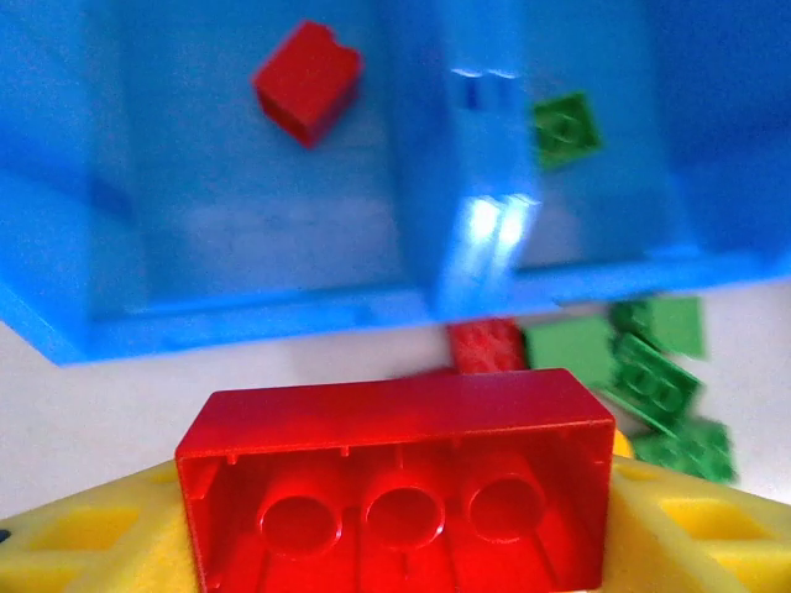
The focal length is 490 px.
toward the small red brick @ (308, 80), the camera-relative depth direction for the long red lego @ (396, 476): farther
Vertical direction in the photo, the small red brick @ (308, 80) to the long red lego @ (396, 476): down.
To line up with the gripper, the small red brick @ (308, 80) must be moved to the right in this image.
